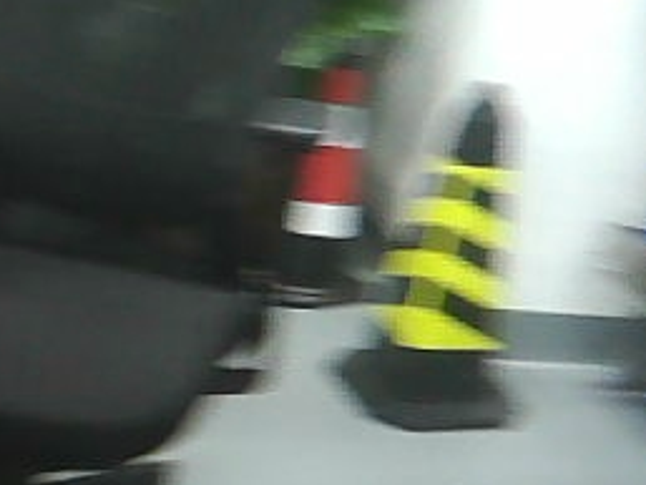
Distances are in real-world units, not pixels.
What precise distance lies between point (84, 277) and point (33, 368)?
0.837ft

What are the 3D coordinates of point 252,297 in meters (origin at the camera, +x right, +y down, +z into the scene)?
(-0.081, 0.063, 1.424)

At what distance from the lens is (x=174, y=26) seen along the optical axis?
4.891ft

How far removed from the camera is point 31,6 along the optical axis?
1.489 metres

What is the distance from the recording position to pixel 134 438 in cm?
111.2

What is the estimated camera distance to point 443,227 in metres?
2.170

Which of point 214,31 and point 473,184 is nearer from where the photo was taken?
point 214,31

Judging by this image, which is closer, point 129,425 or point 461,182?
point 129,425

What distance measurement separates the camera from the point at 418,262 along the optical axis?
7.219 feet

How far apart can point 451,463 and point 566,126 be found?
69.2 cm

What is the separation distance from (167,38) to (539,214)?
1121 mm

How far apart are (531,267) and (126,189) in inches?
45.51

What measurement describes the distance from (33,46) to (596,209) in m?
1.291

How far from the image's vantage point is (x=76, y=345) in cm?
120.4

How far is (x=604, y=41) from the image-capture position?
2336 mm

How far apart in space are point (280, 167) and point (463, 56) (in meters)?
1.079

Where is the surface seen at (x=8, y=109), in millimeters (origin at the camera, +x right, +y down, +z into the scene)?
(-378, -161, 1479)

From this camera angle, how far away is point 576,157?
2.391 metres

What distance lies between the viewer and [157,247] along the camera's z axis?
1.521 metres

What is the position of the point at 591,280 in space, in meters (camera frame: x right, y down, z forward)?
(0.521, 0.075, 2.472)

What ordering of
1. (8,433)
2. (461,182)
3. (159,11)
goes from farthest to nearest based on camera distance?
(461,182) → (159,11) → (8,433)

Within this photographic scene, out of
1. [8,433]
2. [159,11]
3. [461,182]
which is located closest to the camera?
[8,433]
